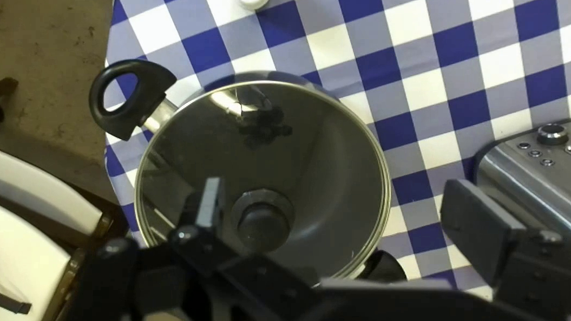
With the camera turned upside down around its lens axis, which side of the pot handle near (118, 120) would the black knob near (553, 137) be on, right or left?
left
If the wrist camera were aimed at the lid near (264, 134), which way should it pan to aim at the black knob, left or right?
right
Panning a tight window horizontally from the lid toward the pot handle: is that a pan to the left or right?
left
